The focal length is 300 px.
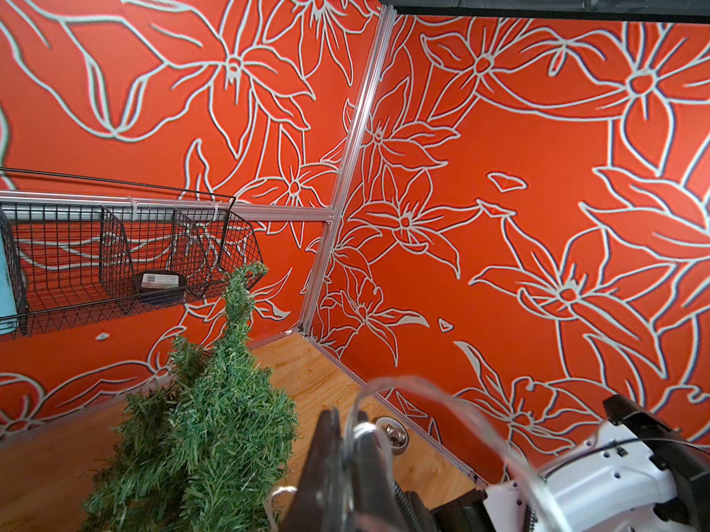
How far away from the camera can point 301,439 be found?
666 millimetres

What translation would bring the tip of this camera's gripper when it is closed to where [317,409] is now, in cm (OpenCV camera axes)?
(-9.1, 28.6, 65.5)

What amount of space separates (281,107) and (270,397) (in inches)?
22.77

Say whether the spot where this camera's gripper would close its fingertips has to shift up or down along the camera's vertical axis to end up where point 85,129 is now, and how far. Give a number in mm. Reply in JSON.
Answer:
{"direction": "up", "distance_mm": 236}

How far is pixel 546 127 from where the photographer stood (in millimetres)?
632

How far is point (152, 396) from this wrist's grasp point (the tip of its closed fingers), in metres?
0.305

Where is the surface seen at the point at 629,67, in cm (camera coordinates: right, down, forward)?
(50.5, -34.4, 55.0)

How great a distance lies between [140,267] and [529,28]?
0.919 metres

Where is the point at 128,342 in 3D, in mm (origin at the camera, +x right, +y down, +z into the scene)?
(-471, 148, 613)

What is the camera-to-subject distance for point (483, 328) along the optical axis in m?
0.751

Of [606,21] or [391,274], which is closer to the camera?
[606,21]

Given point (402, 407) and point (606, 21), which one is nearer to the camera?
point (606, 21)

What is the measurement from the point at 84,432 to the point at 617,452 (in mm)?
807

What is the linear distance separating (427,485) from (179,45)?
0.923 metres

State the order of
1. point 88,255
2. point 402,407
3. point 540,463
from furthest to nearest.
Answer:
point 402,407, point 540,463, point 88,255

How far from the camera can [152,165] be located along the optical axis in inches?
20.20

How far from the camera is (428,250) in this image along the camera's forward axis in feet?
2.650

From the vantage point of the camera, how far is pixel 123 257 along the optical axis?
1.742 feet

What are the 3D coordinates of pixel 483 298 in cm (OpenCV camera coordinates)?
(31.5, 7.3, 74.3)

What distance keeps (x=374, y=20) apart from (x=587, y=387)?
3.158 feet

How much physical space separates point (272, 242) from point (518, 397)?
715mm

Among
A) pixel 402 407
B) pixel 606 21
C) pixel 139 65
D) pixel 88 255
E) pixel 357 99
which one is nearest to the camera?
pixel 139 65

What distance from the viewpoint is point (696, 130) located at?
51.4cm

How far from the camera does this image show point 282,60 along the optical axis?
0.617 m

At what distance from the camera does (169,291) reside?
19.83 inches

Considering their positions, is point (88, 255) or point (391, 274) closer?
point (88, 255)

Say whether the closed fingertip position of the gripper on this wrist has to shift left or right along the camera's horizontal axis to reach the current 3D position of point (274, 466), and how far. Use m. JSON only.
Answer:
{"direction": "left", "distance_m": 0.088}
